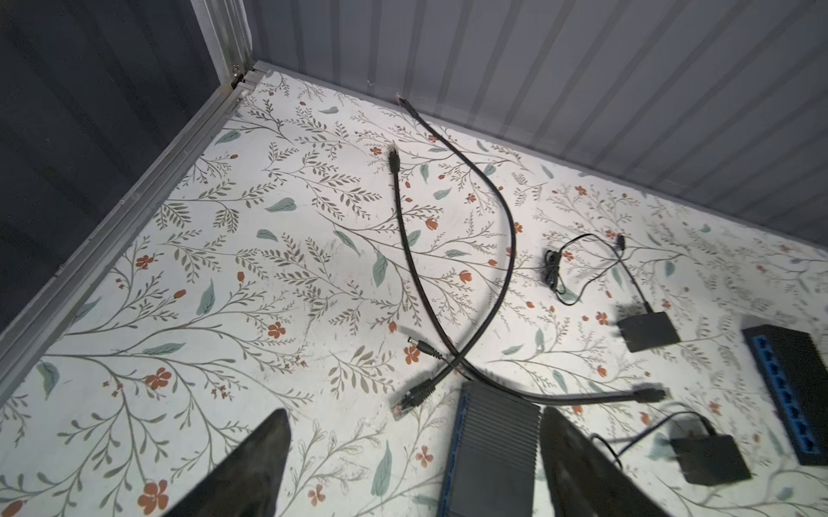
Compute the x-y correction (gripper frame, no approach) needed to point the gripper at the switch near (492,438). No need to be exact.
Right: 7 cm, down: 14 cm
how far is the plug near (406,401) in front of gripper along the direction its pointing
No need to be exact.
Approximately 11 cm
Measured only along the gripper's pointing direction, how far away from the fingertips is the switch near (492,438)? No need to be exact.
Approximately 9 cm
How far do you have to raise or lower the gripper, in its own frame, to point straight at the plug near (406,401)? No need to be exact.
Down: 13 cm
